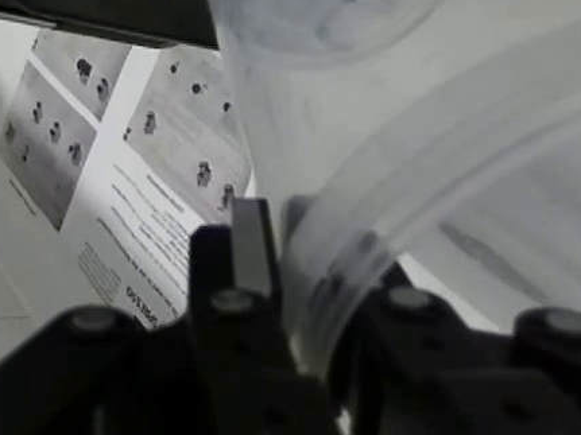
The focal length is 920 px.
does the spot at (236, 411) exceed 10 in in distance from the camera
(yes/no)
no
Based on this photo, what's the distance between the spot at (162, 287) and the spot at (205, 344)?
704 mm
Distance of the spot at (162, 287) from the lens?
814 mm
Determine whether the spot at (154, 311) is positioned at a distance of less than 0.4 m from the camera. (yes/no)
no
